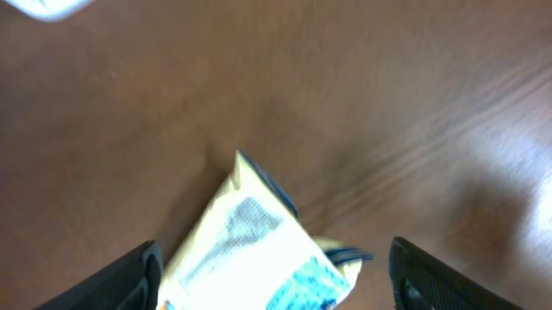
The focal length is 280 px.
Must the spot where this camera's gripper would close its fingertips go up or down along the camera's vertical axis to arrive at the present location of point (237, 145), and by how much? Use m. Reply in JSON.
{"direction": "up", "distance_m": 0.043}

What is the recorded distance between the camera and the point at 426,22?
0.242 metres

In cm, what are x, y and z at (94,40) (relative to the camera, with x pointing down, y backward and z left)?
(-10.2, -24.4, 16.0)

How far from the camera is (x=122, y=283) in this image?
2.85 inches

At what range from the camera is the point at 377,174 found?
24.8 cm

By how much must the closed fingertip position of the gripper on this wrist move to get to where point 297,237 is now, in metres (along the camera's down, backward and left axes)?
(0.025, -0.108, -0.016)

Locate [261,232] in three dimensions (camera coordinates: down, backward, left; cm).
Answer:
(5.7, -20.7, 1.1)

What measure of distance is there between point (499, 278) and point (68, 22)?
1.475 ft

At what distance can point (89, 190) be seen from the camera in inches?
9.90

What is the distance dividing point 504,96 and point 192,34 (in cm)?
28.0

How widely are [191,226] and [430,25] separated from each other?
0.277 m

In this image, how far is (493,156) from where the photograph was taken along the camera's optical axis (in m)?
0.247

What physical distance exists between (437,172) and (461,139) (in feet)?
0.118

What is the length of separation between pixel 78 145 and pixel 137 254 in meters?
0.220

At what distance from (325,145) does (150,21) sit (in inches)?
7.39

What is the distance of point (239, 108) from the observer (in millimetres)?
247

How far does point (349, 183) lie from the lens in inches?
9.80

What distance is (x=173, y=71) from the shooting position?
245 mm

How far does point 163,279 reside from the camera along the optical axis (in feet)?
0.733

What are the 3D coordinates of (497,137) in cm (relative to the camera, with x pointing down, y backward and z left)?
(-1.7, -24.6, -19.6)

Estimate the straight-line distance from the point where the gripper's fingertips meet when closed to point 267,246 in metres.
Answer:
0.118

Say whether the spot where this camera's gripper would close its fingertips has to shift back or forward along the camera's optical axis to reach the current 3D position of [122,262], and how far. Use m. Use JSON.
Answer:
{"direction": "back", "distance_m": 0.019}
